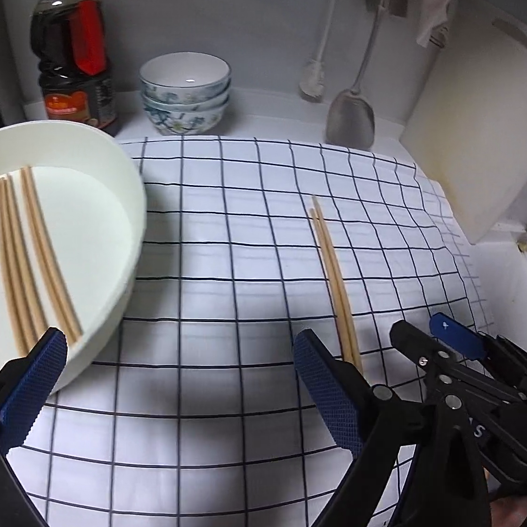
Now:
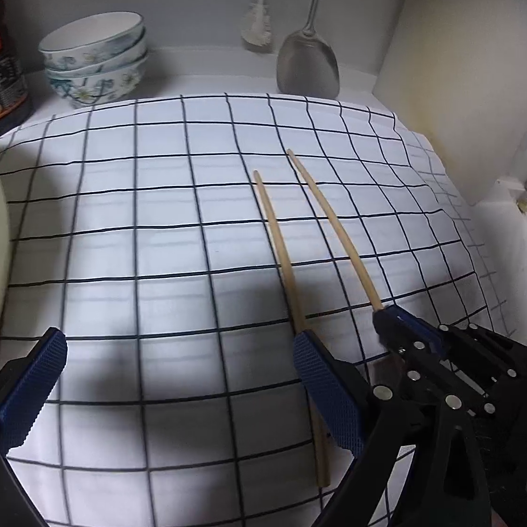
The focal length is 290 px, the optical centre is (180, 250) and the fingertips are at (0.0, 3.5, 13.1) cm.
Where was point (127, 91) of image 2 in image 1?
[210, 127]
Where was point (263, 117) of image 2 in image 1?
[316, 164]
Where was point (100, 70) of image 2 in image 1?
[196, 109]
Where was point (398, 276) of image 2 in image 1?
[406, 294]
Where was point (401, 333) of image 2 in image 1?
[419, 344]
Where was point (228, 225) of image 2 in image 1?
[291, 248]
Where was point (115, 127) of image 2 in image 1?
[206, 159]
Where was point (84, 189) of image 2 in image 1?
[185, 207]
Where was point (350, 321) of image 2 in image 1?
[373, 331]
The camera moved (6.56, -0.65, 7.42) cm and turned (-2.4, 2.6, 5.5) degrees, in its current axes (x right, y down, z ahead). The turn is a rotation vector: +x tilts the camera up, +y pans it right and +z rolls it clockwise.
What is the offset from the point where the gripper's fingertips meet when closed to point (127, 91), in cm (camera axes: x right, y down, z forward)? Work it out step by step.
Match in image 1: (210, 127)
Lens distortion: too large to triangulate
Depth by eye ~ 27.7 cm
Right of the camera ~ -5.8 cm
Down from the camera ~ -17.4 cm
From the fingertips = (right, down, depth) - fingertips = (-5.8, -17.4, 27.7) - (0.0, 3.5, 13.1) = (-5.8, -20.9, 14.6) cm
Would the fingertips close on that exact spot? no
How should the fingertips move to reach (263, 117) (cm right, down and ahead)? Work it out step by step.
Match in image 1: (316, 164)
Lens distortion: too large to triangulate
Depth by eye ~ 27.0 cm
Right of the camera ~ 8.6 cm
Down from the camera ~ -13.9 cm
From the fingertips = (right, down, depth) - fingertips = (8.6, -13.9, 27.0) - (0.0, 3.5, 13.1) = (8.6, -17.4, 13.9) cm
Would the fingertips close on that exact spot? no
